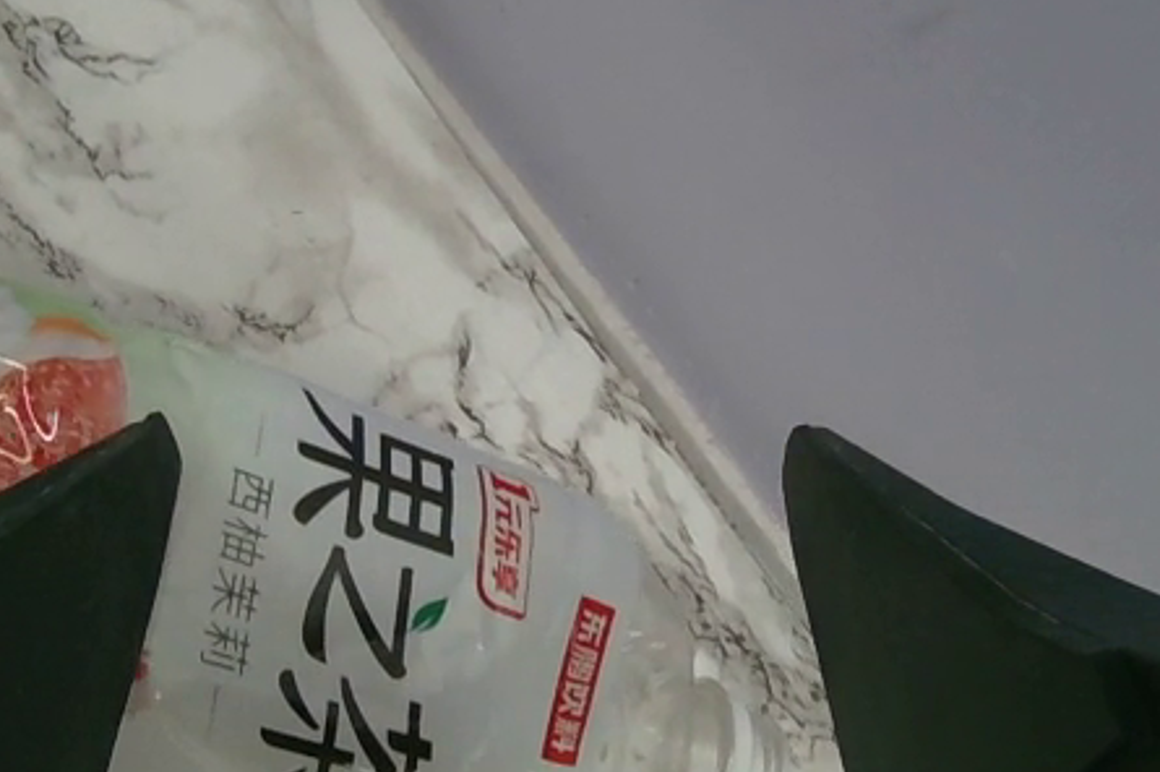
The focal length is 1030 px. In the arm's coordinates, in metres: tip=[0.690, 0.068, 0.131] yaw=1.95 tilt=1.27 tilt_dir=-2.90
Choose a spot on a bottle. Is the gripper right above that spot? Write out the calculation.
Bottle: at (420, 692)
Where the gripper would land: (428, 483)
Error right in the picture: about 0.000 m
Error up in the picture: about -0.033 m
Picture right, in the arm's axes = (cos(yaw), sin(yaw)) = (cos(1.95), sin(1.95)) = (-0.370, 0.929)
Picture up, in the arm's axes = (-sin(yaw), cos(yaw)) = (-0.929, -0.370)
Move = error right * picture right + error up * picture up = 0.000 * (-0.370, 0.929) + (-0.033) * (-0.929, -0.370) = (0.031, 0.012) m
Goal = tip + move = (0.690, 0.068) + (0.031, 0.012) = (0.721, 0.080) m
Length of the move = sqrt(0.031^2 + 0.012^2) = 0.033 m
Lined up (within 0.02 m)? 0.033 >= 0.02, so no
